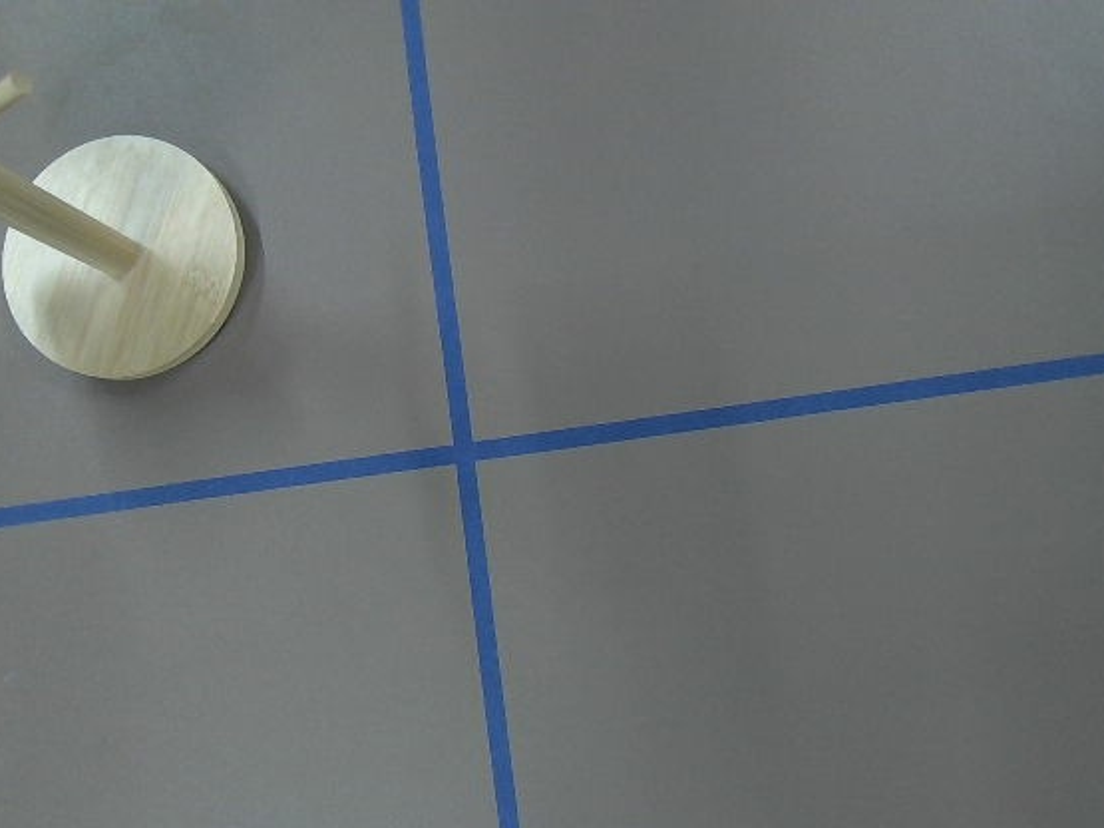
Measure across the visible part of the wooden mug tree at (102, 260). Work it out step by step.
True size ≈ 13.0 cm
Endpoints: (4, 280), (242, 234)
Size in the image = √((242 - 4)² + (280 - 234)²) = 242 px
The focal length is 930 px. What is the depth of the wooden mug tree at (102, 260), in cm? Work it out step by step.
Depth = focal length · true size / size in the image = 930 · 13.0 / 242 = 50.0 cm
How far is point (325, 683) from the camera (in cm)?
46.9
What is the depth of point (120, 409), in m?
0.485
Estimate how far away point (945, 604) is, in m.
0.452
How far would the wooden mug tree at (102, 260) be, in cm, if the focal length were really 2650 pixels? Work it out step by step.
Depth = focal length · true size / size in the image = 2650 · 13.0 / 242 = 142.4 cm
